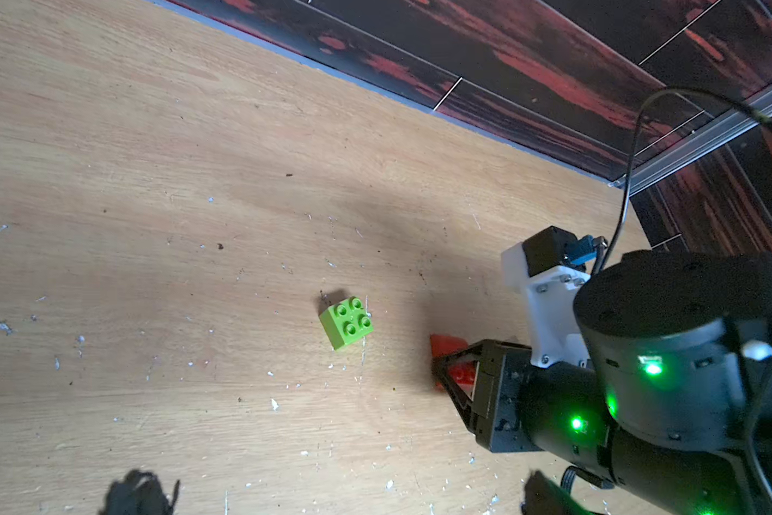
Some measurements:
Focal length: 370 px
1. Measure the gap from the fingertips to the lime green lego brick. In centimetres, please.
20.7
